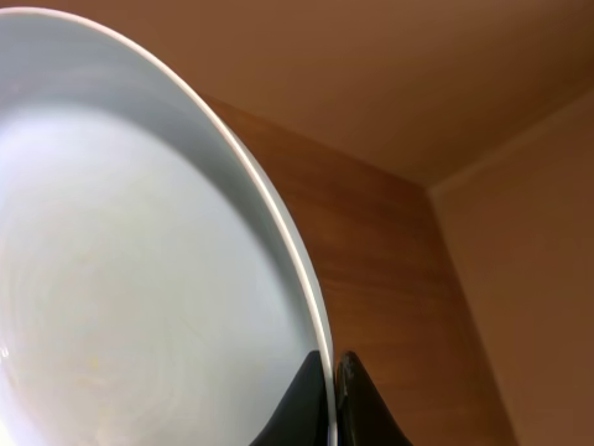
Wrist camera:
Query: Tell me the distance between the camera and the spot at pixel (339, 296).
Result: around 52.4 cm
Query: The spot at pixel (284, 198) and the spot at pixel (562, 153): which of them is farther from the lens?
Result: the spot at pixel (562, 153)
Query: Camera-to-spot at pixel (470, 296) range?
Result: around 73.5 cm
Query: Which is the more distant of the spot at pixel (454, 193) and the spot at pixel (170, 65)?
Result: the spot at pixel (454, 193)
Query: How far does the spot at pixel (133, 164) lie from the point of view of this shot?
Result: around 12.4 cm
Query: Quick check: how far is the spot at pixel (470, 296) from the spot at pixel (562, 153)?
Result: around 30.6 cm
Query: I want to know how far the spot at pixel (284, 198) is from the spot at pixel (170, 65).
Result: around 21.3 cm
